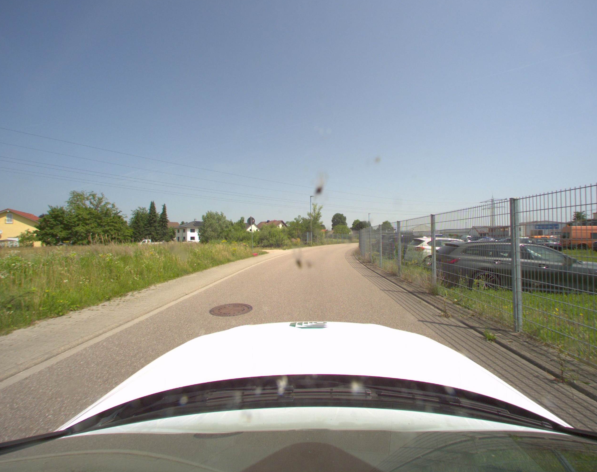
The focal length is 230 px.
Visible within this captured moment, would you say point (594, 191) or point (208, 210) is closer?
point (594, 191)

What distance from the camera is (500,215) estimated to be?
376 cm

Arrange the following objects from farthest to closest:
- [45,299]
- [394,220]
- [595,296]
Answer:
1. [394,220]
2. [595,296]
3. [45,299]

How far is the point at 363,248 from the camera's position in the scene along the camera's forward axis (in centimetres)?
1678

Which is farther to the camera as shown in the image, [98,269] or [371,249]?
[371,249]

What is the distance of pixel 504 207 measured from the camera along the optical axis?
367 centimetres

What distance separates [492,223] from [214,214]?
192 feet

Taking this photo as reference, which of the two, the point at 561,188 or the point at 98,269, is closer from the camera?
the point at 561,188

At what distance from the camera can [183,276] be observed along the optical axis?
8.37 m

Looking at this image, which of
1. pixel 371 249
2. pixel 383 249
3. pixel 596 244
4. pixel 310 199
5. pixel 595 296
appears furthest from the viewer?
pixel 310 199

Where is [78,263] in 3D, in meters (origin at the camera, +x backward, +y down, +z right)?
(-6.02, 0.67, -5.58)

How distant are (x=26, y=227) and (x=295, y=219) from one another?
67.9 m

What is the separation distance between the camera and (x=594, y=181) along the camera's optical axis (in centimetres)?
247

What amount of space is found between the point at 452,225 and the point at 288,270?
6.69 m

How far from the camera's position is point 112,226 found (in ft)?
169

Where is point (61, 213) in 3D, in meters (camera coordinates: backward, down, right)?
(-46.71, -4.38, -46.64)

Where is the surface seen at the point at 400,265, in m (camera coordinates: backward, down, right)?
(-8.46, 1.09, 3.82)

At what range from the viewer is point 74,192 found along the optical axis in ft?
199

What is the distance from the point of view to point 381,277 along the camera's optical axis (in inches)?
340

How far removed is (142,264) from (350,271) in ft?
25.1

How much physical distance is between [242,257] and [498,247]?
13.1 m

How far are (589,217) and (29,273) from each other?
9.58m

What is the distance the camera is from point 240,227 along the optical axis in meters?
75.9
